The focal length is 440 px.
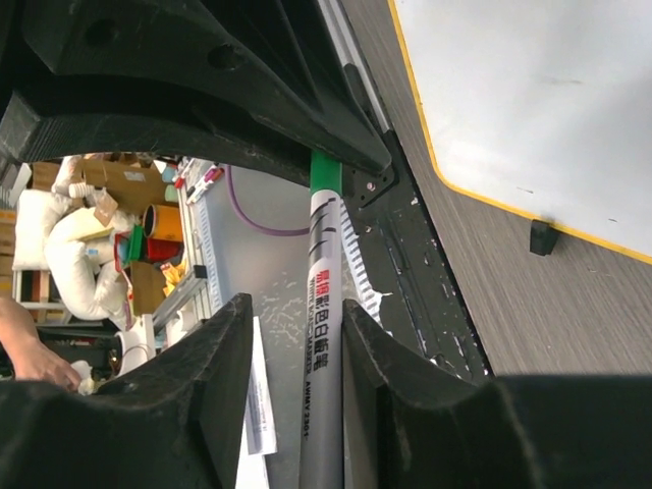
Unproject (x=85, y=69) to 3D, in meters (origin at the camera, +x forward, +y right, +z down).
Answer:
(0.096, -0.054, -0.039)

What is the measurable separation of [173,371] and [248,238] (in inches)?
27.82

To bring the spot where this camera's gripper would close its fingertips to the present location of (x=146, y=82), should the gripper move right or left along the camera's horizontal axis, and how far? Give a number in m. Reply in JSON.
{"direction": "left", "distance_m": 0.041}

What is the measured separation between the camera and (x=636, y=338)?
337 millimetres

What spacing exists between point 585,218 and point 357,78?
36.3cm

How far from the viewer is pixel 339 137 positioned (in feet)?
0.490

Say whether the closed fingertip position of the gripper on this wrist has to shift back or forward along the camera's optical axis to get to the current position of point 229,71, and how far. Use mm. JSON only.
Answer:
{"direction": "back", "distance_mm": 30}

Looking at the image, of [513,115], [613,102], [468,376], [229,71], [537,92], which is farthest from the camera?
[468,376]

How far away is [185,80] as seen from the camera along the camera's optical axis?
116mm

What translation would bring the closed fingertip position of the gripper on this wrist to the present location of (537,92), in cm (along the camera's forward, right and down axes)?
(14.9, 15.0, -12.0)

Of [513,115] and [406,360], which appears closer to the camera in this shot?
[406,360]

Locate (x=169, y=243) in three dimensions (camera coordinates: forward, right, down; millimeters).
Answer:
(2992, -1082, -3)

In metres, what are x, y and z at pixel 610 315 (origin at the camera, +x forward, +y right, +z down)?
(0.350, 0.220, 0.055)

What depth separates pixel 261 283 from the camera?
0.729 meters

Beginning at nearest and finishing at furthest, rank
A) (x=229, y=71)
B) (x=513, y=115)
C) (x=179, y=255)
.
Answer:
(x=229, y=71) → (x=513, y=115) → (x=179, y=255)

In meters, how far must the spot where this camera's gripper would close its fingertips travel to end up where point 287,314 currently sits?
0.524

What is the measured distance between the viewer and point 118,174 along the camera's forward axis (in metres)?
3.002

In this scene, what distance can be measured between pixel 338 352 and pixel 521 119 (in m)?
0.272

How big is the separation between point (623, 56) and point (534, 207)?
0.477 feet

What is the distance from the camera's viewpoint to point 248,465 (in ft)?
2.295

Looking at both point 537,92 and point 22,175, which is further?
point 22,175

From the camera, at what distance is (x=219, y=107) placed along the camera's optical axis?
0.461 feet

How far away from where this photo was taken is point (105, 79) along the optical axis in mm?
115

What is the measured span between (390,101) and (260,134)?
435 millimetres

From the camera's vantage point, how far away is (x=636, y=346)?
336 millimetres

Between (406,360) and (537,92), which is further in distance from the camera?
(537,92)

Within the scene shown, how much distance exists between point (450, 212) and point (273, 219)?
1.095 feet
